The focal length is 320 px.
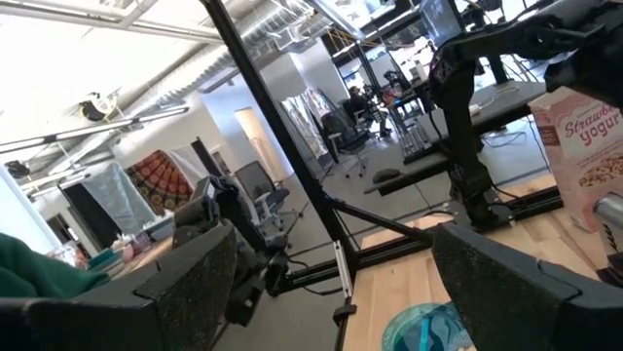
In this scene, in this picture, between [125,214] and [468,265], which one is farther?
[125,214]

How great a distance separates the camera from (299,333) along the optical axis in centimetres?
214.2

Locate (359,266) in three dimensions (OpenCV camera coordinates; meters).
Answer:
(0.145, 0.252, 0.897)

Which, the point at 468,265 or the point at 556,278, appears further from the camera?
the point at 468,265

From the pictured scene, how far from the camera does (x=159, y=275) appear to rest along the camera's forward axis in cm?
6.6

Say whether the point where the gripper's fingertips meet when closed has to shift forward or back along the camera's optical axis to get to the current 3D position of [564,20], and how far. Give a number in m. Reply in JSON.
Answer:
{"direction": "forward", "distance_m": 0.254}

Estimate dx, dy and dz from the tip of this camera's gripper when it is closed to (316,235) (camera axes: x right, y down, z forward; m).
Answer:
(0.083, 0.634, 3.483)

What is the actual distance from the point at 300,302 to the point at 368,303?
1891 mm

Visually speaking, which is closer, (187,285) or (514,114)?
(187,285)

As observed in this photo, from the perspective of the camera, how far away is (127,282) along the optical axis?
2.51 inches

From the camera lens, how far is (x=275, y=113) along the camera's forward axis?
811 mm

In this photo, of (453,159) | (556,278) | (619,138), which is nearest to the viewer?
(556,278)

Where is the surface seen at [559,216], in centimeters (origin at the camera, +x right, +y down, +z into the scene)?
(55.6, 8.6, 69.2)

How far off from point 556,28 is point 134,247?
2.306m

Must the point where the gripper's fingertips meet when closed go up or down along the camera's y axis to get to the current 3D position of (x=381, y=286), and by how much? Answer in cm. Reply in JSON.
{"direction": "down", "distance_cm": 25.1}

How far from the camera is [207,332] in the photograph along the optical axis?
8.4 centimetres

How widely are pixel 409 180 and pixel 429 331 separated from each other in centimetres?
73.2

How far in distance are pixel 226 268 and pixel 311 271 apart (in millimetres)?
938

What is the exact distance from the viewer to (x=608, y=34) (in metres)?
0.341

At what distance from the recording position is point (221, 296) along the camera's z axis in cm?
9.3

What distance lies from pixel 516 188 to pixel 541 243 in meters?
0.255

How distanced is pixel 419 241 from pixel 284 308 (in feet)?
6.426

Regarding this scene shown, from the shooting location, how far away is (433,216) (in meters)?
0.956

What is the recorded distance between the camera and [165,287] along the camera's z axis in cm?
6.3

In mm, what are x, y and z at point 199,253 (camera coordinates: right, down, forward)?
(-28, 19, 80)

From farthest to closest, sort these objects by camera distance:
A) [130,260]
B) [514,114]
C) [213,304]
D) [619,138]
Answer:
[130,260] → [514,114] → [619,138] → [213,304]

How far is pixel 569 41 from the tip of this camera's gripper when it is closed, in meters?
0.416
